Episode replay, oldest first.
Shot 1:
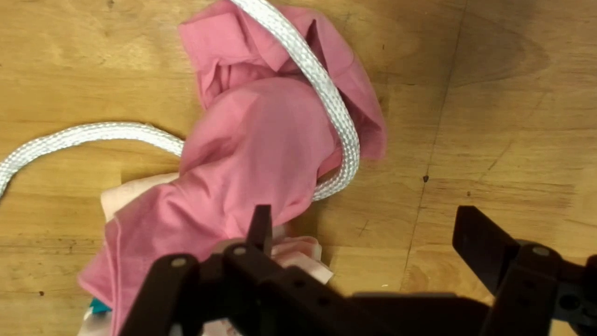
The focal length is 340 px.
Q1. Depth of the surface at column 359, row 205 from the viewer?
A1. 11.9 inches

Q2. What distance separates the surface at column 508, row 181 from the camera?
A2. 11.4 inches

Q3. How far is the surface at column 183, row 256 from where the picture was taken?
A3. 4.3 inches

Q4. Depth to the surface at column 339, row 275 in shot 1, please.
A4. 13.2 inches

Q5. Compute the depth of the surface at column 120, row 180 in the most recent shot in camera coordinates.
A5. 11.6 inches

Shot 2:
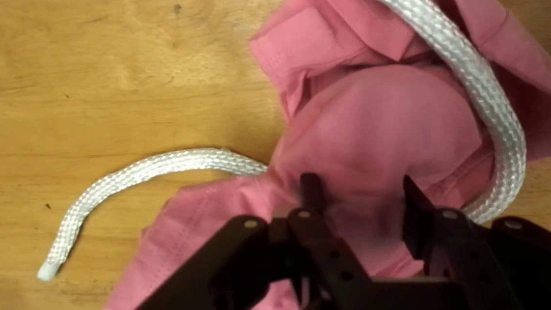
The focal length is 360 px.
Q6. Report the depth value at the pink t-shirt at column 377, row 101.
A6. 6.0 inches

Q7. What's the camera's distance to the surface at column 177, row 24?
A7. 8.3 inches

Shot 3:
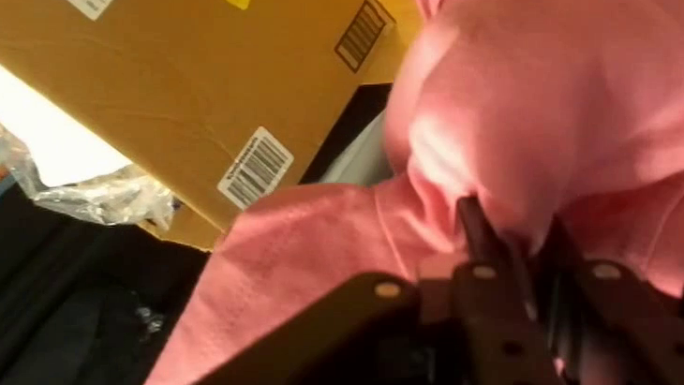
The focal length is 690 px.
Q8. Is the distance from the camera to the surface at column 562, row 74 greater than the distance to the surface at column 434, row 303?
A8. yes

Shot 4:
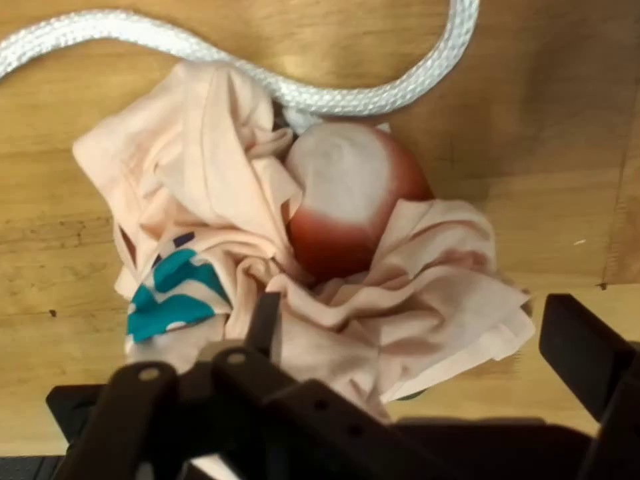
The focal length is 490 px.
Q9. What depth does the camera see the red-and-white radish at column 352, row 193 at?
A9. 8.6 inches

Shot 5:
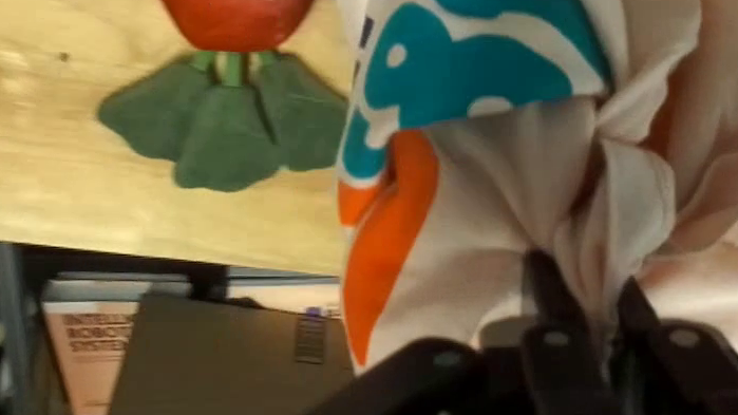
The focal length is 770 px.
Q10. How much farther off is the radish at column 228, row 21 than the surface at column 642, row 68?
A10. 10.7 inches

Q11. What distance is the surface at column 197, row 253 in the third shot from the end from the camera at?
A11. 42.1 inches

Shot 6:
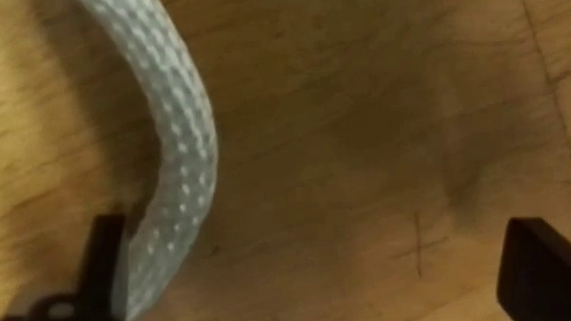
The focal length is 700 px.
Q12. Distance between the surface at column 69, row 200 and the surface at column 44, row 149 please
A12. 0.5 inches

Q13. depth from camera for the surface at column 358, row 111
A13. 6.9 inches

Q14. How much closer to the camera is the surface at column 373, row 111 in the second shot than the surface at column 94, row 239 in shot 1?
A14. 6.6 inches

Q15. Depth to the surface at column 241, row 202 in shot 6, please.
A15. 6.9 inches

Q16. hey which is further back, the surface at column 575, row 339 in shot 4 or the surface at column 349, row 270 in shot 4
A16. the surface at column 349, row 270 in shot 4

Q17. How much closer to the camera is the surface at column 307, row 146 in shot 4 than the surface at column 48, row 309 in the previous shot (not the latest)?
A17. 32.2 inches

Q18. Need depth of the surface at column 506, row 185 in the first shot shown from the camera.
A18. 11.5 inches

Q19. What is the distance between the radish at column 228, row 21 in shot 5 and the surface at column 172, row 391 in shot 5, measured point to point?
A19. 24.6 inches

